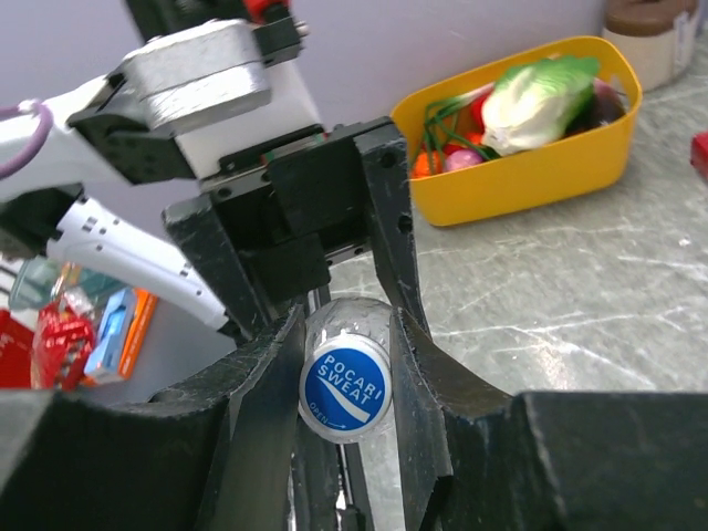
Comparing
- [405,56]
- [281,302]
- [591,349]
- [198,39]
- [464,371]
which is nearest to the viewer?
[464,371]

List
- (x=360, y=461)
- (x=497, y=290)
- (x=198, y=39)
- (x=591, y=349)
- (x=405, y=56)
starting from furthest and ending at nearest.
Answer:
(x=405, y=56)
(x=497, y=290)
(x=360, y=461)
(x=591, y=349)
(x=198, y=39)

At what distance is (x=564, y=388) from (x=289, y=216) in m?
0.379

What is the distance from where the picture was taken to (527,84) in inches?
19.70

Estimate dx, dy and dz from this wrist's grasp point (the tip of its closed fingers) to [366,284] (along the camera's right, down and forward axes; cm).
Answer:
(1.2, 1.4, 49.9)

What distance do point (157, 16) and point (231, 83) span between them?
36 mm

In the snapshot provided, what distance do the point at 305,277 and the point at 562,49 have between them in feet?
1.867

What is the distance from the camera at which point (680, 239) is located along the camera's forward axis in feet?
1.621

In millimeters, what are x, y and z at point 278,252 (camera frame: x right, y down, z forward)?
(-44, -5, 226)

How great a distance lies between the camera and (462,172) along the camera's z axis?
1.761 ft

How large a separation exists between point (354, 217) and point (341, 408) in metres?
0.135

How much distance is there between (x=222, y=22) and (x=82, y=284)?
897mm

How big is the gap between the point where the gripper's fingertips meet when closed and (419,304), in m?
0.073

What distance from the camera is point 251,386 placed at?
0.080 metres

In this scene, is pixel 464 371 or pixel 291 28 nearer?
pixel 464 371

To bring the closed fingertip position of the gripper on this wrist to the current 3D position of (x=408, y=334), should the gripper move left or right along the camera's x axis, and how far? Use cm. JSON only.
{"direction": "right", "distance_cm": 1.7}

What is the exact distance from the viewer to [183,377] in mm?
685

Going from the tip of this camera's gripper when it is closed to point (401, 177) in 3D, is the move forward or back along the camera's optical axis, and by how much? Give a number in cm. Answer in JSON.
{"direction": "forward", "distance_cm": 4.6}

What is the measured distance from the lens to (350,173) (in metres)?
0.204

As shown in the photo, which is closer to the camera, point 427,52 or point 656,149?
point 656,149

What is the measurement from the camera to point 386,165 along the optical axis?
0.193 m

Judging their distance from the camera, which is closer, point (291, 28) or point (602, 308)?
point (291, 28)

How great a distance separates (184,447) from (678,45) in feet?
2.562

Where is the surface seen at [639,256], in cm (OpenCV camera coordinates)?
(32.4, -0.8, 50.2)

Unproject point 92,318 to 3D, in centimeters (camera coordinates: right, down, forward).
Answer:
(-49.3, 10.1, 78.7)

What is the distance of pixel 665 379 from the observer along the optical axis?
41.9cm

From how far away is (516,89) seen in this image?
1.635 ft
